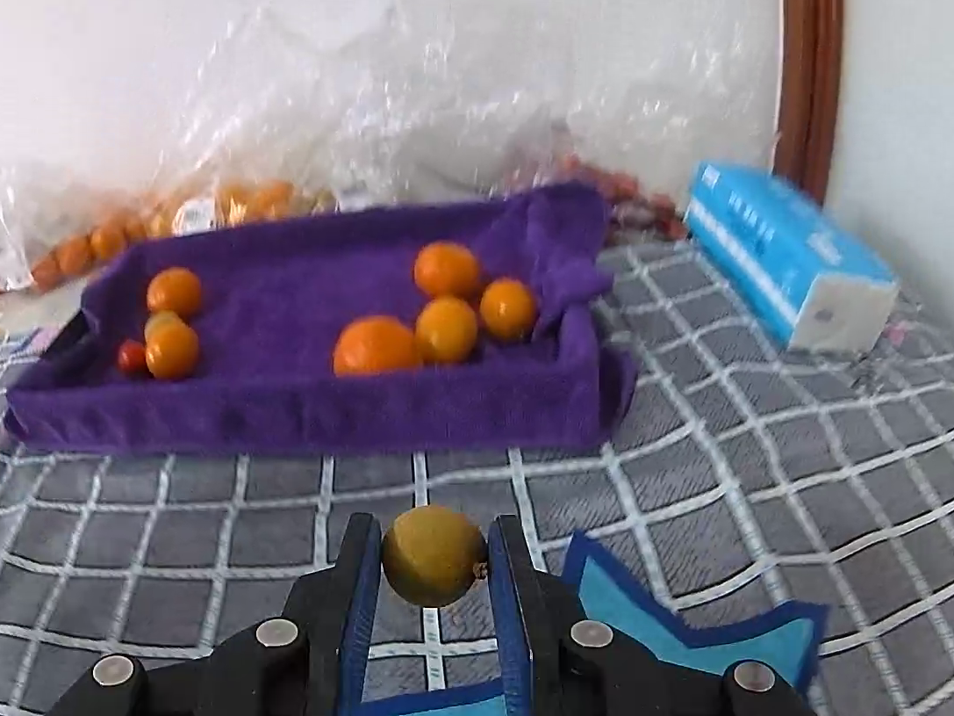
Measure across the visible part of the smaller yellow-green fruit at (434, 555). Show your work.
Actual size ~ 2.3 cm
Edges: (434, 505), (434, 608)
Size in the image = 608 - 505 = 103 px
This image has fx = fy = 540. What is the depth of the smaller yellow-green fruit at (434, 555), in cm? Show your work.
Depth = focal length * actual size / size in the image = 540 * 2.3 / 103 = 12.1 cm
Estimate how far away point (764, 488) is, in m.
0.197
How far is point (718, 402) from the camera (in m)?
0.237
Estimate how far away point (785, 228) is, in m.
0.261
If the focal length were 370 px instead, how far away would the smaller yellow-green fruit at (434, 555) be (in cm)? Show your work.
Depth = focal length * actual size / size in the image = 370 * 2.3 / 103 = 8.3 cm
